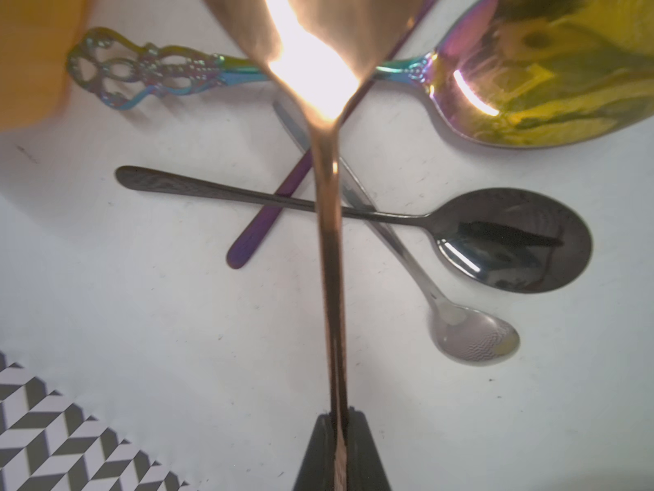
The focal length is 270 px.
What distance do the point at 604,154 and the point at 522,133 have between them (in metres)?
0.04

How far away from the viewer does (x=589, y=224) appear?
4.56 inches

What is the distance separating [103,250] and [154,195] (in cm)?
7.6

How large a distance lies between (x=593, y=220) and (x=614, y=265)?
2.4 cm

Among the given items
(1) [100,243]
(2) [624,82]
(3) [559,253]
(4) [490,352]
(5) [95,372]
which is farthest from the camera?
(5) [95,372]

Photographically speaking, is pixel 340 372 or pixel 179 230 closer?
pixel 340 372

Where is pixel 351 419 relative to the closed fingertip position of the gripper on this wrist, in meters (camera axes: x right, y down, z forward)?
(0.007, -0.009, -0.014)

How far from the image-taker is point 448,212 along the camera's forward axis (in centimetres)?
12.4

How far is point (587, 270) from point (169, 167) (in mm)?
211

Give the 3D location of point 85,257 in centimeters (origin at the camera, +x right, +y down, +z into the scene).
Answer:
(-18.4, 1.0, 20.8)

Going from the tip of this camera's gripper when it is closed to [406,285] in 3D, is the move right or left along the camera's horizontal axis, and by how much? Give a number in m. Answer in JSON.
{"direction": "right", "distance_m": 0.044}

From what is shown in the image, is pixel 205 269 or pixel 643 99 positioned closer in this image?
pixel 643 99

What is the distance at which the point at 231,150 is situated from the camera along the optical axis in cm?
13.9

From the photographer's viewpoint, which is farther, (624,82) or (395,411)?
(395,411)

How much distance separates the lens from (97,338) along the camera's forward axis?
0.26 m

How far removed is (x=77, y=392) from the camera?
33.2 cm

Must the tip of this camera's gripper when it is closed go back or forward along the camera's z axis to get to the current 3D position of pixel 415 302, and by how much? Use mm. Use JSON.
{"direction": "forward", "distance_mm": 62}

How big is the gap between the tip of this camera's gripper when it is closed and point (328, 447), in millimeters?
24

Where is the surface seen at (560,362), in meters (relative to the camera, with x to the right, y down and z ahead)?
(0.129, 0.061, 0.149)

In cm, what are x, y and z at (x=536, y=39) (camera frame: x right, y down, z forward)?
(6.2, -5.7, 8.5)

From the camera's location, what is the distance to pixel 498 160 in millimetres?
113

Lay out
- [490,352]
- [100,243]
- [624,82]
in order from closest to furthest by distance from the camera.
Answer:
[624,82] → [490,352] → [100,243]

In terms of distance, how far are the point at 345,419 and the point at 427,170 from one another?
98mm

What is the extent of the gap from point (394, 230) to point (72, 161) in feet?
0.63

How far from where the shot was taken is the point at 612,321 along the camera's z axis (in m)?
0.13

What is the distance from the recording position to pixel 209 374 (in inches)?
9.51

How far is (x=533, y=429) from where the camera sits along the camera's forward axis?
176 millimetres
